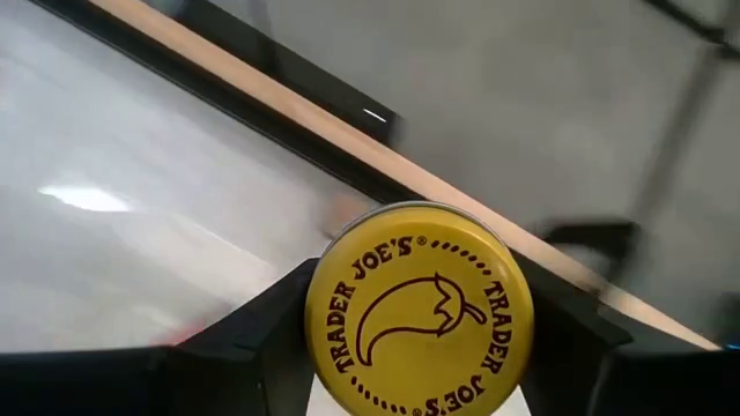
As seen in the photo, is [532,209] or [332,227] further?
[532,209]

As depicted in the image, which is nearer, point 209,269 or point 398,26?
point 209,269

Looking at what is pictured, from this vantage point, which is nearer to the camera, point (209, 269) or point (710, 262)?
point (209, 269)

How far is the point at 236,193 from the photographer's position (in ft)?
1.012

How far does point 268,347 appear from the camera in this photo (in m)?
0.063

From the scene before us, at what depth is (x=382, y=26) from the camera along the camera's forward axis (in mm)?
1255

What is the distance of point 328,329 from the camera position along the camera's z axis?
0.079 metres

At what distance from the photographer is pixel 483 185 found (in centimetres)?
125.5

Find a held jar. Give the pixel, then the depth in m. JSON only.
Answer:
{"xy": [419, 306], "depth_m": 0.079}

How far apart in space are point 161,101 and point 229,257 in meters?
0.140

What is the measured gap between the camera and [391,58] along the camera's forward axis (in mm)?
1249

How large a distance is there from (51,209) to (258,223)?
0.157 metres

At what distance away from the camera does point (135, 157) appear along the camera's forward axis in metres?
0.300

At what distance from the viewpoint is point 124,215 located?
29.6cm

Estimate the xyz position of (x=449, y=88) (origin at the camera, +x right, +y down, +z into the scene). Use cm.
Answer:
(24.9, -40.5, 126.9)

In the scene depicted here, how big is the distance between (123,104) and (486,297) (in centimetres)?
33.5

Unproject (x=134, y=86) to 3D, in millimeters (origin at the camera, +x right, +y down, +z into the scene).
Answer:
(-196, -100, 304)

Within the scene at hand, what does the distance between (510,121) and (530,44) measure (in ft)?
0.981
